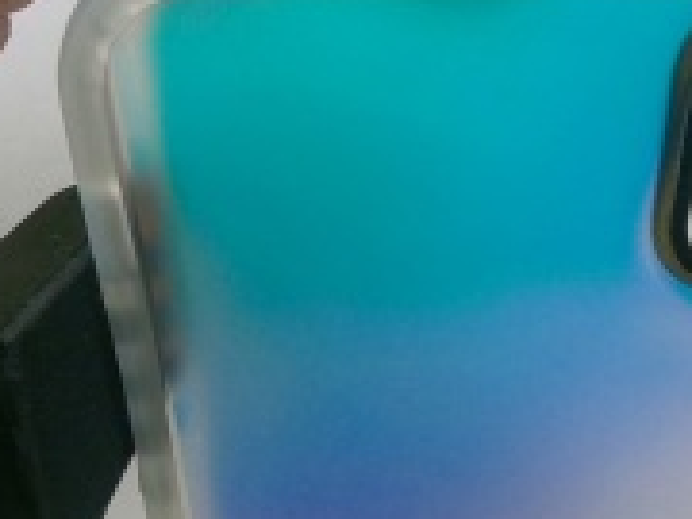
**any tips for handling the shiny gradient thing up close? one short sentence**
Hold it gently by its side edges and keep off the camera area.

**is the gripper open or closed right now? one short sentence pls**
I can't tell from this view, since the gripper's jaws aren't clearly visible.

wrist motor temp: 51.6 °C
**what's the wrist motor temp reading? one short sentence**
The wrist motor is at 51.6 °C.

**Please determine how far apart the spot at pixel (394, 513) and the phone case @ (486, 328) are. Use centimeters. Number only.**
2.4

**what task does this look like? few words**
Possibly handling or inspecting a phone.

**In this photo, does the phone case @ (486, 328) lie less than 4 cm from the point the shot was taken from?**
No.

